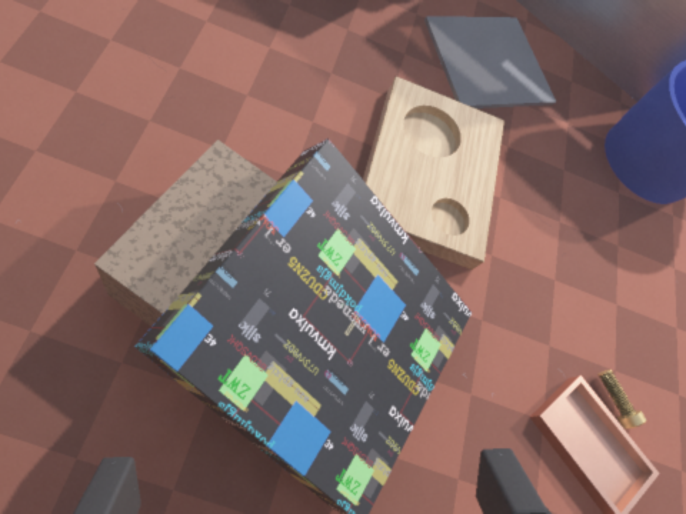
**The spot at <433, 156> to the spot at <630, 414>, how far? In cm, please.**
22.3 cm.

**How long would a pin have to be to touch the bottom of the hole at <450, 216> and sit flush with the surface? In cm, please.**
0.7 cm.

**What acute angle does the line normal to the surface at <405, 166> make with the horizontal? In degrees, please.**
90°.

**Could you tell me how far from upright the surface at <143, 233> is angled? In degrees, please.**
90°.

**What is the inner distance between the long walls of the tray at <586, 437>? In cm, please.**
3.9 cm.

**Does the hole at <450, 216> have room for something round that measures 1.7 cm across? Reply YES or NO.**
YES.

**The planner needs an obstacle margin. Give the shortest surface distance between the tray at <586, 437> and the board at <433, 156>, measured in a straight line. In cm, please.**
9.8 cm.

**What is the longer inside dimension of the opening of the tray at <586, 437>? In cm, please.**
6.9 cm.

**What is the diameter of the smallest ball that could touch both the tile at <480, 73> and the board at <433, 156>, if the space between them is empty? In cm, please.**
1.0 cm.

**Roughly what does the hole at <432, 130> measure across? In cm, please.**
4.7 cm.

